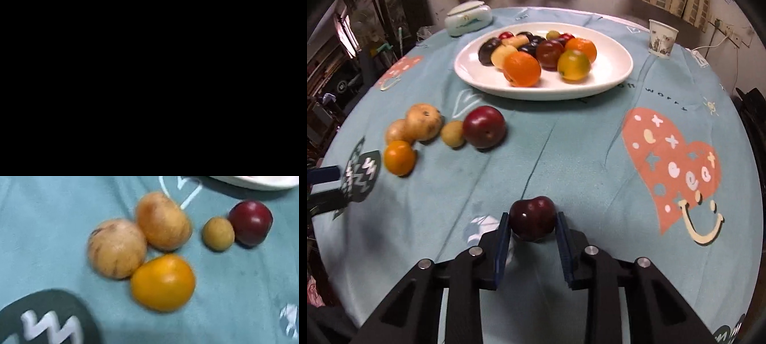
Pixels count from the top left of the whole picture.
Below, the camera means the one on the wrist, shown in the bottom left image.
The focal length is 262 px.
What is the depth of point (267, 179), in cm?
25.4
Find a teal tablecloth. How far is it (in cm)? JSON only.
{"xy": [11, 204], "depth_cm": 18.9}
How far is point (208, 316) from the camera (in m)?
0.188
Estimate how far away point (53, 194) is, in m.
0.200
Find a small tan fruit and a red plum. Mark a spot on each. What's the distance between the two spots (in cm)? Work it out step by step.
Small tan fruit: at (218, 233), depth: about 19.7 cm
Red plum: at (250, 221), depth: about 19.7 cm
Gap in the image plane: about 3.1 cm
Depth gap = 19.7 - 19.7 = 0.0 cm
Distance = sqrt(gap in the image plane^2 + depth gap^2) = sqrt(3.1^2 + 0.0^2) = 3.1 cm
